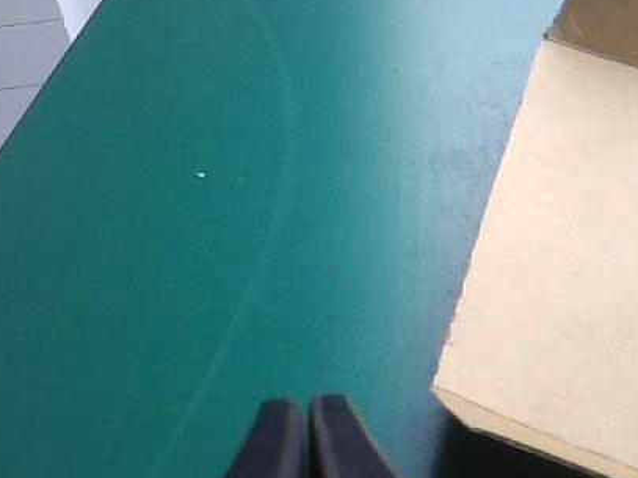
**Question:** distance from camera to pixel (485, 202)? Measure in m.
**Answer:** ~0.418 m.

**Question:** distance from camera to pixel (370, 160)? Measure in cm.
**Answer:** ~45.8 cm.

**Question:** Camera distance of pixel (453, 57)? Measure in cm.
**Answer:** ~53.8 cm.

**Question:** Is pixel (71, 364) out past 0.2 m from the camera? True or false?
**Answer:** True.

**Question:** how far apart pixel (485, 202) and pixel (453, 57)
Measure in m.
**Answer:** ~0.160 m.

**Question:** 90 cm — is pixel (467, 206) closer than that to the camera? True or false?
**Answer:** True.

